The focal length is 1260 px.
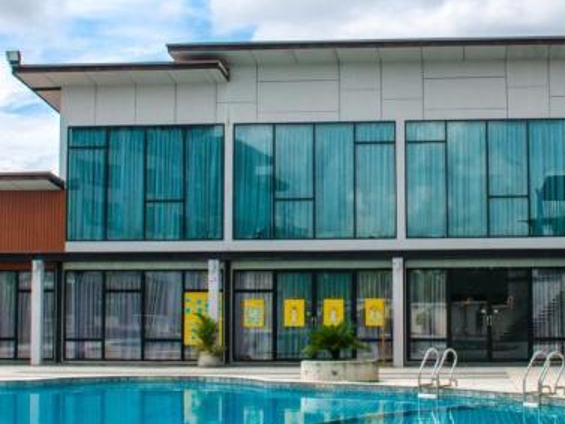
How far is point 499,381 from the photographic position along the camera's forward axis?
2437 cm

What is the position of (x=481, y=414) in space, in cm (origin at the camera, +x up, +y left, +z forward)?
(-315, -311, 1977)

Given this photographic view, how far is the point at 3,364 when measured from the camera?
3269 cm

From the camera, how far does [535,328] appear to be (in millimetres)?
31451

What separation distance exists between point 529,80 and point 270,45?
6598 millimetres

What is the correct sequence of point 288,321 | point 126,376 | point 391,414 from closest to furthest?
point 391,414 → point 126,376 → point 288,321

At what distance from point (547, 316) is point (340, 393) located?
9.54 meters

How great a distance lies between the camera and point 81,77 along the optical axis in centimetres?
3209

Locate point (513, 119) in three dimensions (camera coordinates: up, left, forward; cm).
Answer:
(233, -581, 3142)

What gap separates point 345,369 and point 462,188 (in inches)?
314

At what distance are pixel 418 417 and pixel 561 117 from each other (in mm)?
13879

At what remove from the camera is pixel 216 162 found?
106 ft

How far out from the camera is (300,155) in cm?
3196

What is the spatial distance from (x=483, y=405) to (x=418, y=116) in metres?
12.0

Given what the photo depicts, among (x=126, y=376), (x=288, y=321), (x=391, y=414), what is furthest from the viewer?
(x=288, y=321)

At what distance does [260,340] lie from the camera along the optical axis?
106 ft

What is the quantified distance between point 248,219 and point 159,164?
2.71m

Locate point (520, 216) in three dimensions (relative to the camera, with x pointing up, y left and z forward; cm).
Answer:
(-11, -595, 3128)

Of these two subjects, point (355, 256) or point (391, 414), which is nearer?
point (391, 414)

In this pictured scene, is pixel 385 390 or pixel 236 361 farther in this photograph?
pixel 236 361

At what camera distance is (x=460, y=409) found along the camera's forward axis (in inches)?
811

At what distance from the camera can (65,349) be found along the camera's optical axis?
3362 centimetres
